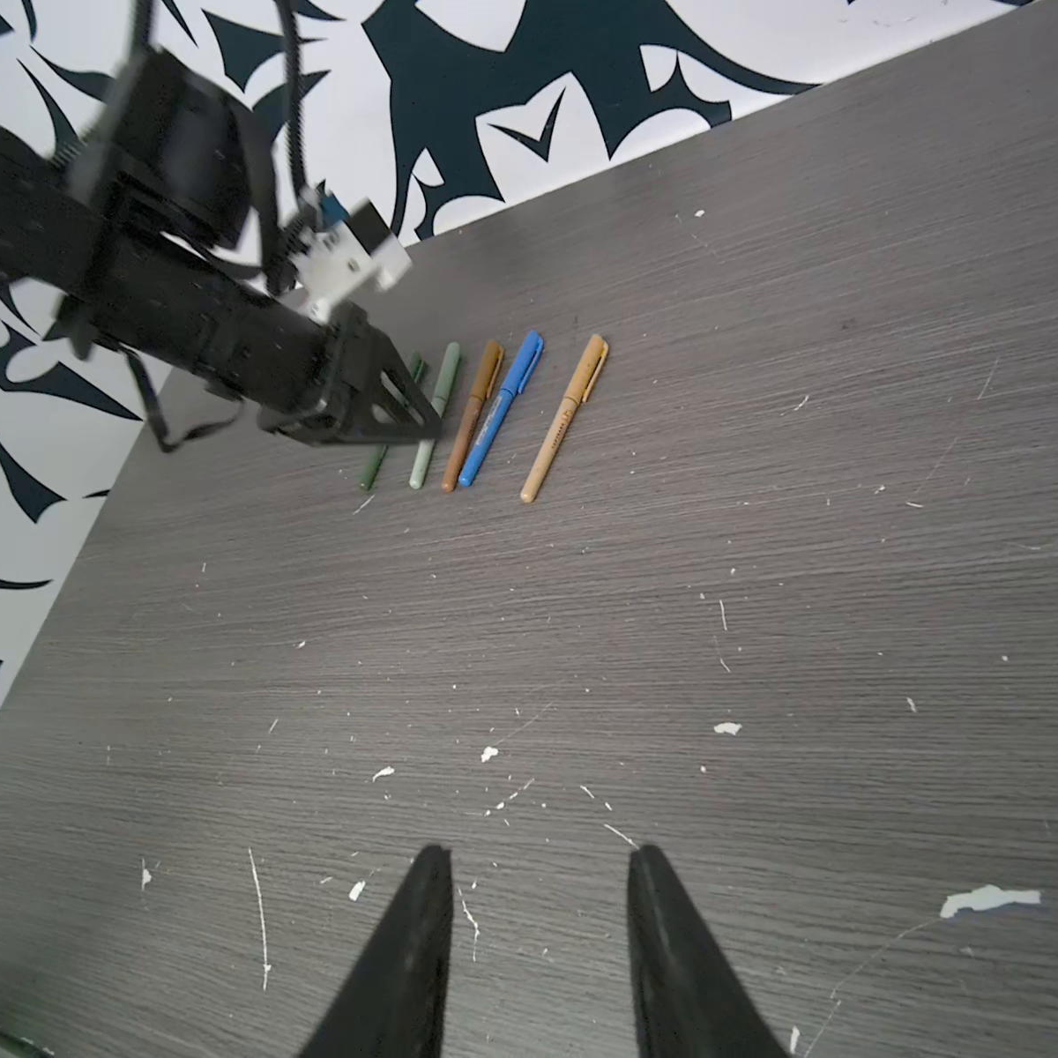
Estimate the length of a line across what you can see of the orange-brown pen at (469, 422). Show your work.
Physical span ≈ 13.4 cm
Opposite edges: (444, 491), (498, 343)
Apparent span = √((498 − 444)² + (491 − 343)²) = 158 px
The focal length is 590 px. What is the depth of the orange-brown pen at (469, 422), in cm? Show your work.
Depth = focal length × physical span / apparent span = 590 × 13.4 / 158 = 50.0 cm
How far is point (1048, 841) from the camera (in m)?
0.23
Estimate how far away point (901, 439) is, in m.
0.33
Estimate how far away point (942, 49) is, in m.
0.46
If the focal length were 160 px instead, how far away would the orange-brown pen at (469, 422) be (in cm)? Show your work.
Depth = focal length × physical span / apparent span = 160 × 13.4 / 158 = 13.6 cm
